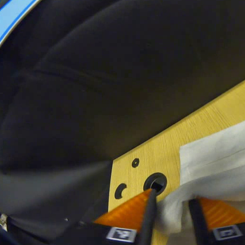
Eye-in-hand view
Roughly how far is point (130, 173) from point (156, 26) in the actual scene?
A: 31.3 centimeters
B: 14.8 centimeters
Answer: A
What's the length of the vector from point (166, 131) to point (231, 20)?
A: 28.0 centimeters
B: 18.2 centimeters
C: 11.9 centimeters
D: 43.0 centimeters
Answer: A
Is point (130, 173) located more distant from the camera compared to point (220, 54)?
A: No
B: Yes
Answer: B
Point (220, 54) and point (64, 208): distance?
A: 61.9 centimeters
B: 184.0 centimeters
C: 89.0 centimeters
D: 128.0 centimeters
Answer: A
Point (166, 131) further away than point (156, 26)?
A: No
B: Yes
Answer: B
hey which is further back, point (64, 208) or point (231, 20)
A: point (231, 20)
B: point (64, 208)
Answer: B
